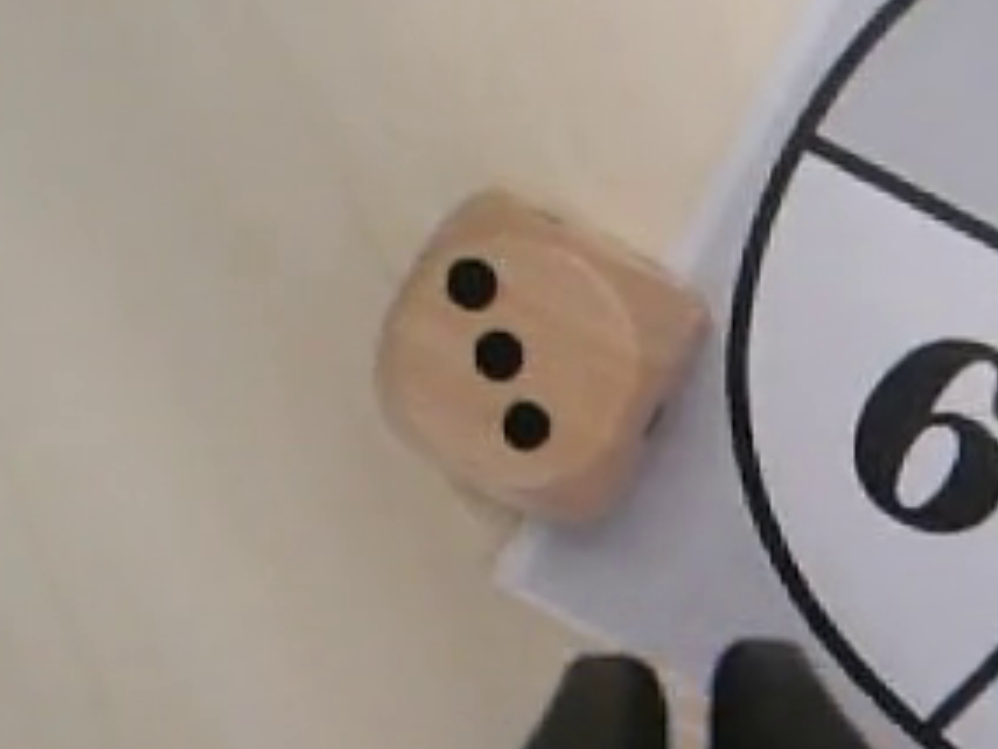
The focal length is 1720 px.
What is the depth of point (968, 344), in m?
0.206
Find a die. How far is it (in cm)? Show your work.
Position in the image: (537, 341)
Endpoints: (465, 481), (594, 229)
Span in the image = √((594 − 465)² + (481 − 229)²) = 283 px
True span ≈ 3.1 cm
Distance = focal length × true span ÷ span in the image = 1720 × 3.1 ÷ 283 = 18.8 cm
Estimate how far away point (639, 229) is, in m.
0.211
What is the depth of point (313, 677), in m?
0.219
